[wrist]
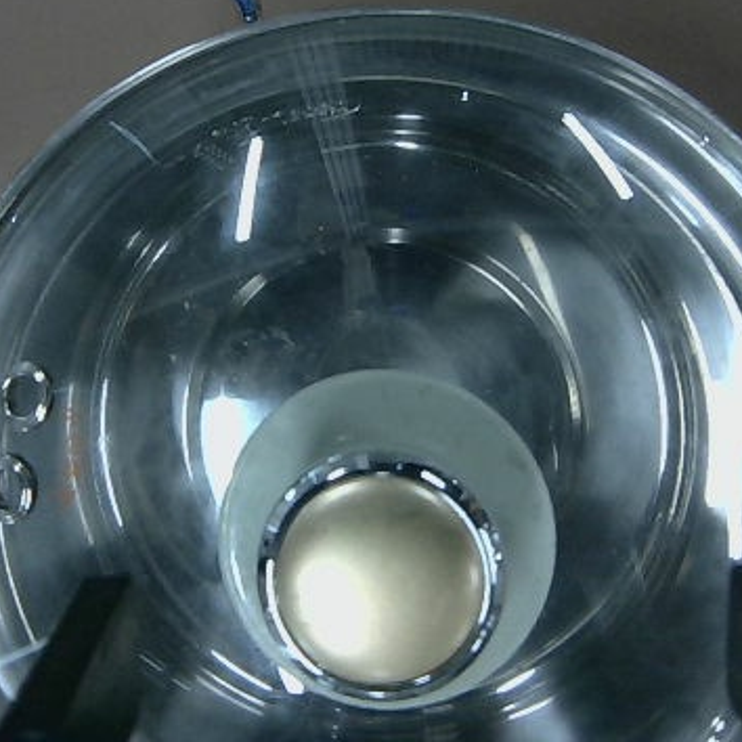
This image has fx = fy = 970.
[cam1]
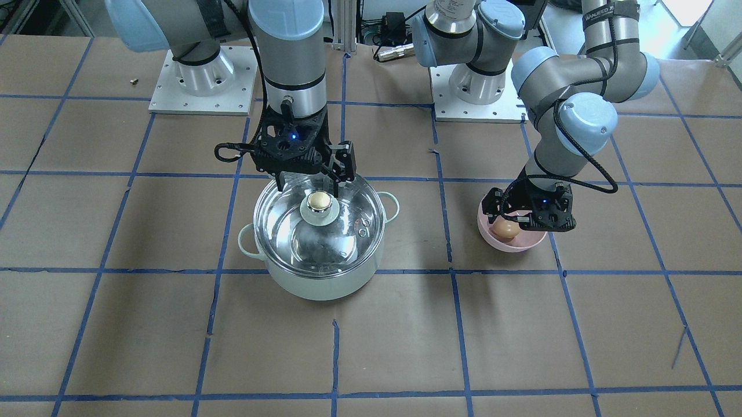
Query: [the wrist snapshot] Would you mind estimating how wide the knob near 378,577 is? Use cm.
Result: I'd estimate 3.9 centimeters.
